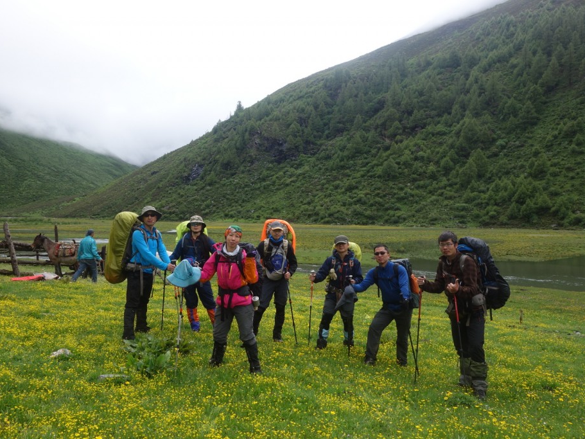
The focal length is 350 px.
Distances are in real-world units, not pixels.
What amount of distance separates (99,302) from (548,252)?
57.4 m

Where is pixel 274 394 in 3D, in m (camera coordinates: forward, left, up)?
(6.70, 0.35, -3.34)

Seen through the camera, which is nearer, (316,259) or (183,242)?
(183,242)

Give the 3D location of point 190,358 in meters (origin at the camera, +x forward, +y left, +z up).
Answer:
(8.14, 2.38, -3.24)

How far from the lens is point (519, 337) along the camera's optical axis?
15675 mm

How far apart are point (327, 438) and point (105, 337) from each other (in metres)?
6.73

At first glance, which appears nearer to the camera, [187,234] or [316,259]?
[187,234]

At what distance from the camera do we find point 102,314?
11967 mm

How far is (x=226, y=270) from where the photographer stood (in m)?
7.59

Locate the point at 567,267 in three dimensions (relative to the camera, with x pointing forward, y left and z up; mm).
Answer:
(42428, -32558, -5679)

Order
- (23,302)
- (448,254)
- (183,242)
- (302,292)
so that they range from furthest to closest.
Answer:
(302,292) > (23,302) > (183,242) > (448,254)

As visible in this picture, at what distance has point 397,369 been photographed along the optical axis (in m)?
9.37

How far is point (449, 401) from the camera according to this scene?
756 centimetres

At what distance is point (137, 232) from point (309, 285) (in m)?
24.1

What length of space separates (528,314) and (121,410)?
25.4 meters

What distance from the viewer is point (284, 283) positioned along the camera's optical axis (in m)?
10.2

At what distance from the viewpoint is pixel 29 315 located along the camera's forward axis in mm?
10652

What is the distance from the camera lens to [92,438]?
466 centimetres

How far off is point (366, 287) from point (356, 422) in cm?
414

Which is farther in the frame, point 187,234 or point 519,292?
point 519,292

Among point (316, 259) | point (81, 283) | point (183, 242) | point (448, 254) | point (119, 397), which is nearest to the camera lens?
point (119, 397)

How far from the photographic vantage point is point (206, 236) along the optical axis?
1021cm

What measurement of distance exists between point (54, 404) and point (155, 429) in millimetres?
1780
